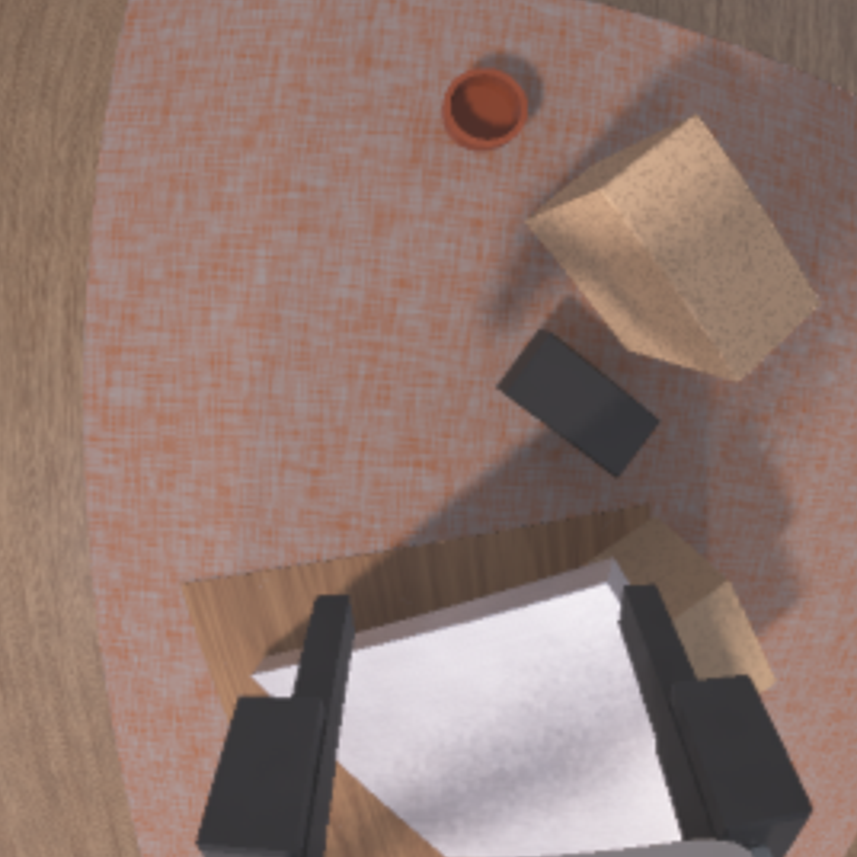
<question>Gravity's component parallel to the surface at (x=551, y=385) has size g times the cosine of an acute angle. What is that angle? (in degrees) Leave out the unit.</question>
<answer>90</answer>
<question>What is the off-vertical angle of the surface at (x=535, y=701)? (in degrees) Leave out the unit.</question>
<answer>59</answer>
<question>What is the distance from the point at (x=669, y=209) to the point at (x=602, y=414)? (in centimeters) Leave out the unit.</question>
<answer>11</answer>
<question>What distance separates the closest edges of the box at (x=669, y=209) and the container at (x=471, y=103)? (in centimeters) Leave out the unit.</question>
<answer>3</answer>
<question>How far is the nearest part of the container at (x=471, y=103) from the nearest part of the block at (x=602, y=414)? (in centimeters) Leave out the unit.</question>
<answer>8</answer>
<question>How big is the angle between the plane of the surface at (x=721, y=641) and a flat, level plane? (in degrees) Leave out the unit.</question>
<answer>0</answer>
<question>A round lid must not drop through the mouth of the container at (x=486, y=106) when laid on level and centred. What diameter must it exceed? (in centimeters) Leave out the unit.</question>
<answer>3</answer>
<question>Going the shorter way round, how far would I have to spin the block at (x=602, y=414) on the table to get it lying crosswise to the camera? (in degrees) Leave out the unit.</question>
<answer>36</answer>
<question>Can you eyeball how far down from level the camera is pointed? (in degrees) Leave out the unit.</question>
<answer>77</answer>
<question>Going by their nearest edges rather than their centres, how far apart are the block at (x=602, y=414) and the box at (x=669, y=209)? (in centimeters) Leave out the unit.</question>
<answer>2</answer>
